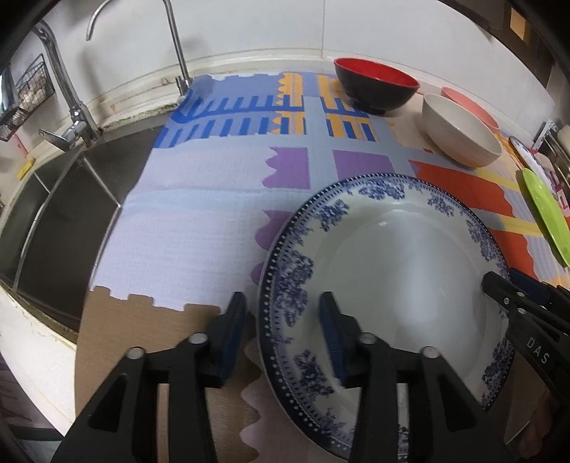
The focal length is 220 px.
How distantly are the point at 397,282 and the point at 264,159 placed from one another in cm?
15.1

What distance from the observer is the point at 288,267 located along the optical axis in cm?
12.4

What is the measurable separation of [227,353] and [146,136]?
0.333 metres

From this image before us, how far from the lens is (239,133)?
0.707 ft

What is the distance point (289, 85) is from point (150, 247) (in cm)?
30.4

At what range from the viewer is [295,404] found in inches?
3.32

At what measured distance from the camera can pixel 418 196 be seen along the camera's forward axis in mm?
152

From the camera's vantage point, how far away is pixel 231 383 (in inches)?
4.03

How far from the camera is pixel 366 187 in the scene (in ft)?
0.503

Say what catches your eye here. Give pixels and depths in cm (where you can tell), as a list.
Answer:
- wire basket (25, 92)
- steel sink (61, 214)
- large blue-and-white floral plate (398, 271): 12.9 cm

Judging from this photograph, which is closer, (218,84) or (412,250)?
(412,250)

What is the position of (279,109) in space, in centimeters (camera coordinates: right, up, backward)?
(-0.4, 16.8, -24.0)

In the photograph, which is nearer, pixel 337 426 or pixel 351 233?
pixel 337 426

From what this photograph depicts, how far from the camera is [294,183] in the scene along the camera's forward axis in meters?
0.173

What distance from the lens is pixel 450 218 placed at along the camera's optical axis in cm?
14.2

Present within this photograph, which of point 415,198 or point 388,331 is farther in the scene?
point 415,198

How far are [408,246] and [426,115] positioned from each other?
0.177 metres

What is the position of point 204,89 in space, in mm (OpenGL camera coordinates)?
(-123, 242, -269)
